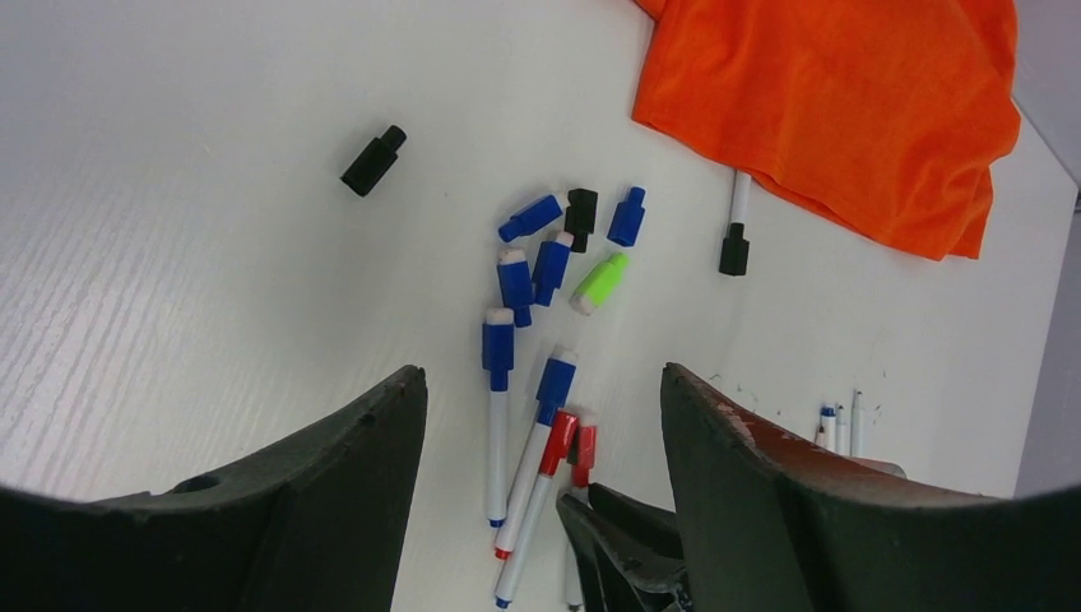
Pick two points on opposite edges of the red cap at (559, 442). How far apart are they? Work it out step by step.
Physical span: about 3.6 cm
Endpoints: (548, 476), (569, 413)
Span in pixels = sqrt((569 - 548)^2 + (476 - 413)^2) = 66 px
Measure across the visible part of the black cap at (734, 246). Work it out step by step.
Physical span: about 3.4 cm
Endpoints: (731, 275), (738, 224)
Span in pixels = sqrt((738 - 731)^2 + (275 - 224)^2) = 51 px
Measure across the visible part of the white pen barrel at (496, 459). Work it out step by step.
Physical span: about 7.0 cm
Endpoints: (495, 525), (498, 392)
Span in pixels = sqrt((498 - 495)^2 + (525 - 392)^2) = 133 px
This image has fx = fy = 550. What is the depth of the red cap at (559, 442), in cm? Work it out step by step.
Distance = focal length * physical span / span in pixels = 550 * 3.6 / 66 = 30.0 cm
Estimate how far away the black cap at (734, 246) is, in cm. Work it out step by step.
Distance = focal length * physical span / span in pixels = 550 * 3.4 / 51 = 36.7 cm
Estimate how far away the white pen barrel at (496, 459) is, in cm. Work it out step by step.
Distance = focal length * physical span / span in pixels = 550 * 7.0 / 133 = 28.9 cm
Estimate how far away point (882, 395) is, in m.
0.467
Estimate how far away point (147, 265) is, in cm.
20.9
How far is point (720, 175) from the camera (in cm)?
35.7
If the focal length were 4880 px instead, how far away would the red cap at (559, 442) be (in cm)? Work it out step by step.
Distance = focal length * physical span / span in pixels = 4880 * 3.6 / 66 = 266.2 cm
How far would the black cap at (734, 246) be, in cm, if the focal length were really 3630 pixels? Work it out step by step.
Distance = focal length * physical span / span in pixels = 3630 * 3.4 / 51 = 242.0 cm
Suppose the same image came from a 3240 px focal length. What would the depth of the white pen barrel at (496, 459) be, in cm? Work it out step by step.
Distance = focal length * physical span / span in pixels = 3240 * 7.0 / 133 = 170.5 cm
